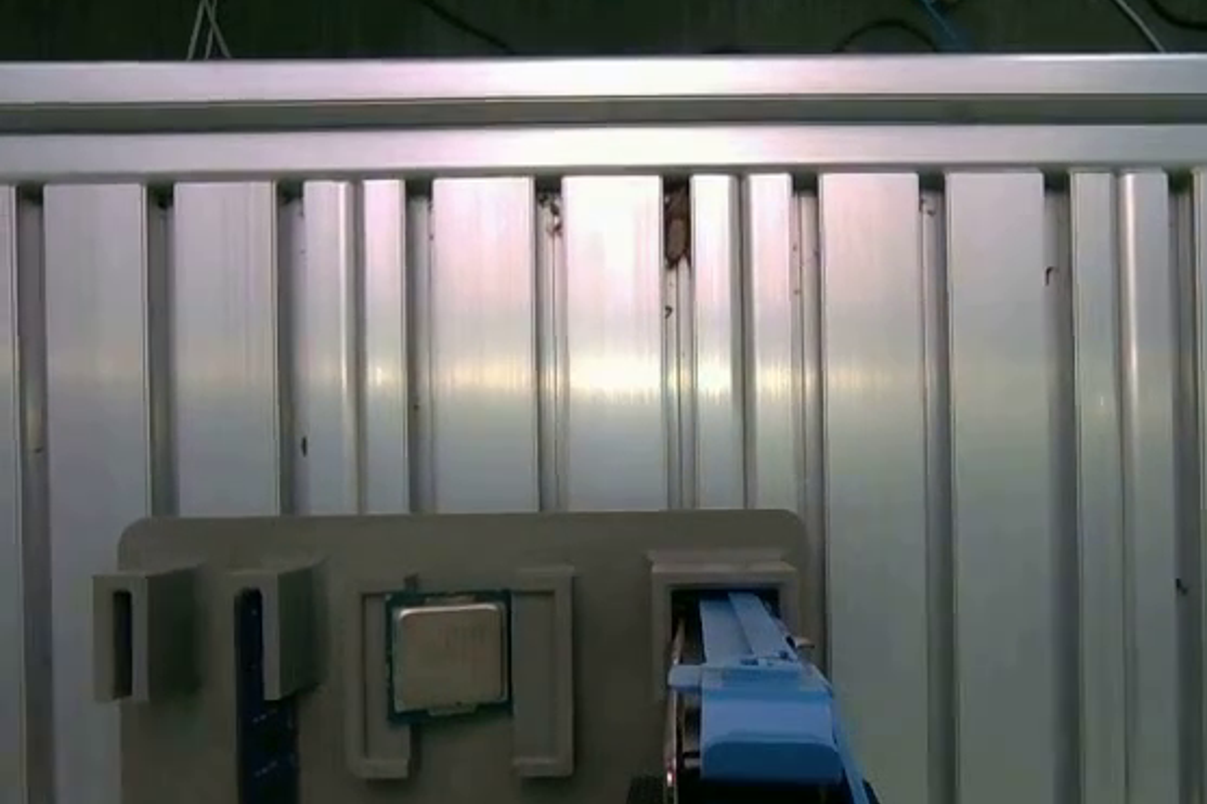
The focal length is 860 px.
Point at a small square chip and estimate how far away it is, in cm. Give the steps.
Position in the image: (449, 649)
Opposite edges: (449, 597), (449, 714)
Size in the image = 714 − 597 = 117 px
Physical size ≈ 3.4 cm
Distance from the camera = focal length × physical size / size in the image = 860 × 3.4 / 117 = 25.0 cm
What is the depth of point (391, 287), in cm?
26.6
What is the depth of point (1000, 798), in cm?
26.9
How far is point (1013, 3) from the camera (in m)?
1.118
